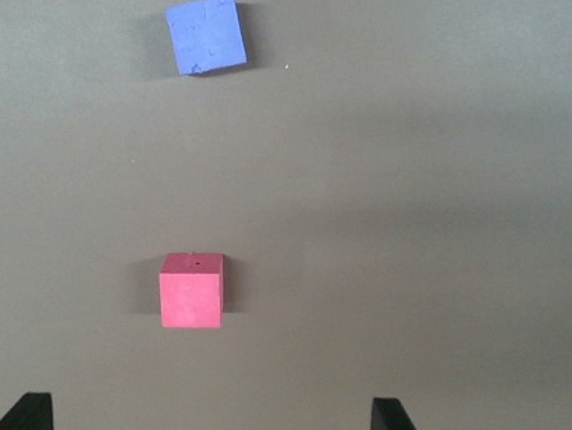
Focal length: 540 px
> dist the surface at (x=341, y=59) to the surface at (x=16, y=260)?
approximately 0.407 m
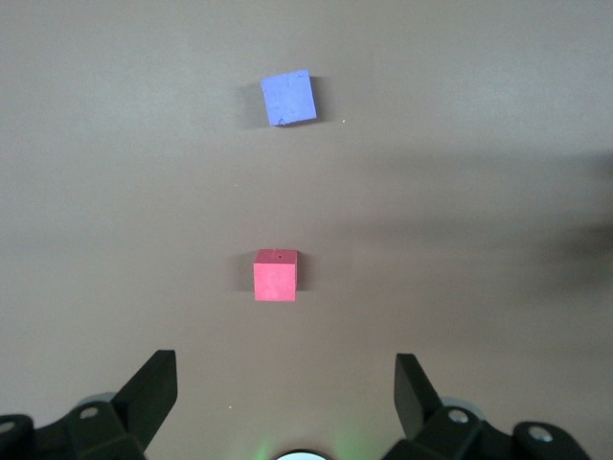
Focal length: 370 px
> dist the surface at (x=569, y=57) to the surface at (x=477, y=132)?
approximately 0.152 m
